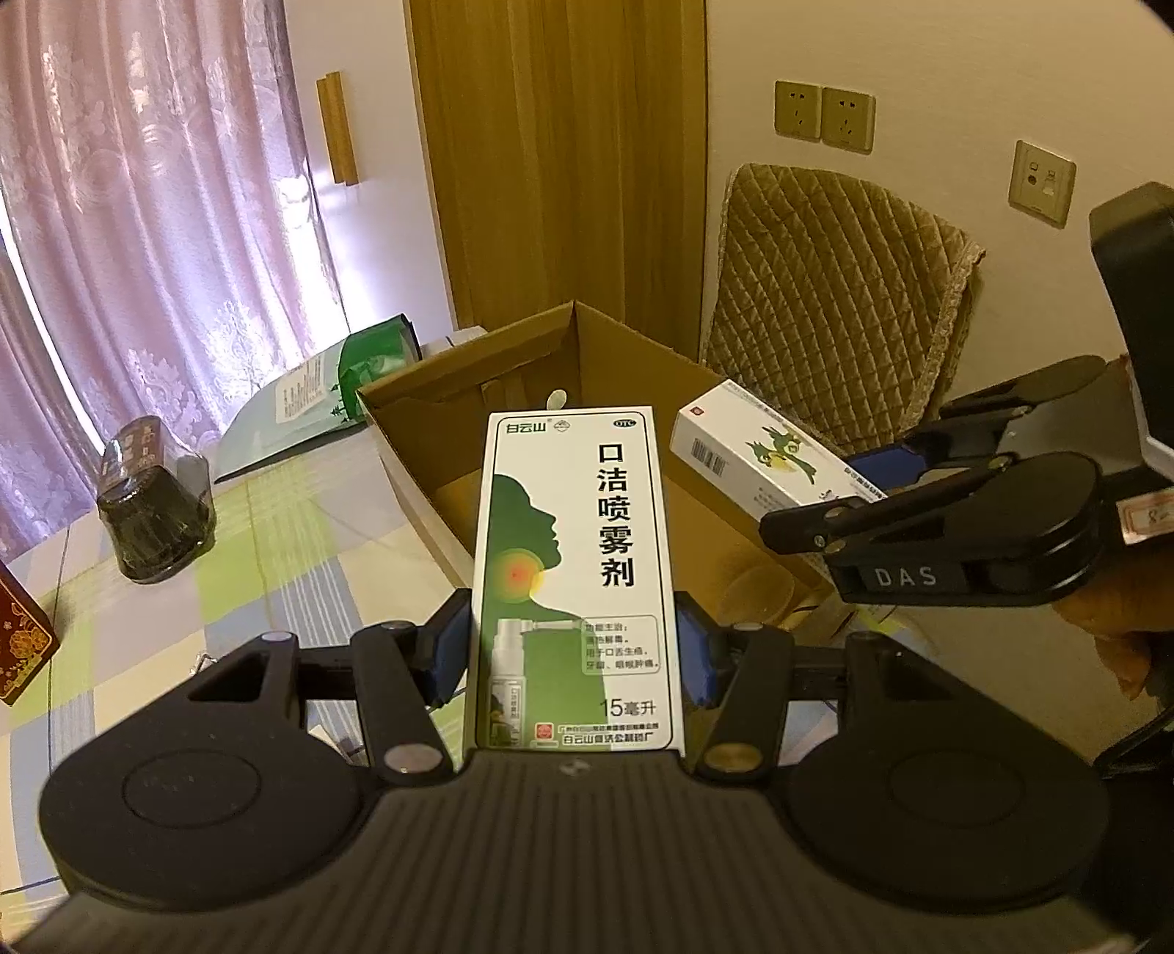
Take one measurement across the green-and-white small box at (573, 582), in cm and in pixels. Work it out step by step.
True span ≈ 5.2 cm
Opposite edges: (474, 587), (671, 579)
Span in pixels = √((671 - 474)² + (587 - 579)²) = 197 px
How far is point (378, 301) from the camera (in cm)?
107.6
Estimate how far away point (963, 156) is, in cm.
47.7
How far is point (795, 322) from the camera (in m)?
0.767
